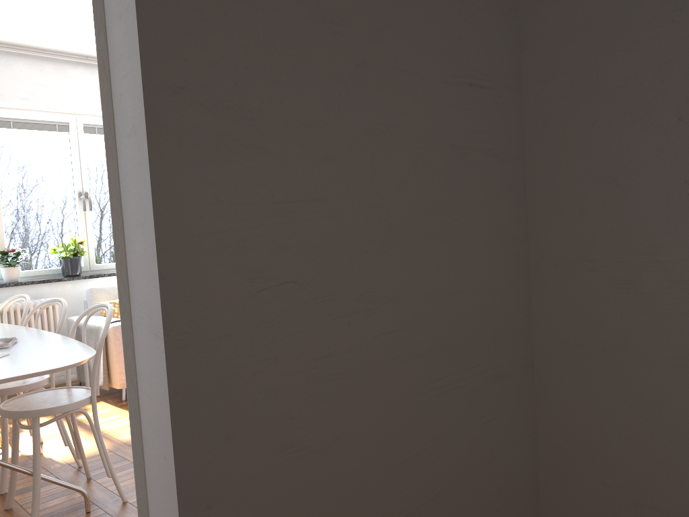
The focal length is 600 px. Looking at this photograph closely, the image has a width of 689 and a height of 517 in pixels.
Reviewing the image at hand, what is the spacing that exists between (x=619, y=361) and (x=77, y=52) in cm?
528

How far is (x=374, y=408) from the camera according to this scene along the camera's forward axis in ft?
4.00

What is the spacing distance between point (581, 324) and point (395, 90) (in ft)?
2.62

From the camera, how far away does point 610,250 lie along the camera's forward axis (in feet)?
4.94

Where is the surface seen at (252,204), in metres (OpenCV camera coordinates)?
(-0.15, -0.11, 1.01)

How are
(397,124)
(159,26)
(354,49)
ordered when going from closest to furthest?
(159,26) → (354,49) → (397,124)

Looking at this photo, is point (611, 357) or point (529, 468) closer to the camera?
point (611, 357)

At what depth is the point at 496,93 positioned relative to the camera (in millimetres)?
1541

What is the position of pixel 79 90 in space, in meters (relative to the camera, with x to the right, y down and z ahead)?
(-2.40, -1.62, 5.41)

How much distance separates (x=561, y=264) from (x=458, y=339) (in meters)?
0.40

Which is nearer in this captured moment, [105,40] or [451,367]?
[105,40]

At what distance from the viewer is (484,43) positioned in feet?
4.93

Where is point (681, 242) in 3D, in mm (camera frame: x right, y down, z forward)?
(784, -63, 1389)

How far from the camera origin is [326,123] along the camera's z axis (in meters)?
1.12

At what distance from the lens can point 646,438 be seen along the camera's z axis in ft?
4.88

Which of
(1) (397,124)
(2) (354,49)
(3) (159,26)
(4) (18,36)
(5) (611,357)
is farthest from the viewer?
(4) (18,36)

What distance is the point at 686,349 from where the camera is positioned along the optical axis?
140 cm

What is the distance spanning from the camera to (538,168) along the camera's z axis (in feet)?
5.32

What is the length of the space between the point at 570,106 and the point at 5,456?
304 cm

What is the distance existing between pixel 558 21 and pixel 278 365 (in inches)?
45.9

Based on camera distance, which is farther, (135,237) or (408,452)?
(408,452)

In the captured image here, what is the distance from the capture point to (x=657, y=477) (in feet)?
4.84

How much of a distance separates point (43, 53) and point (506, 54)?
483 centimetres
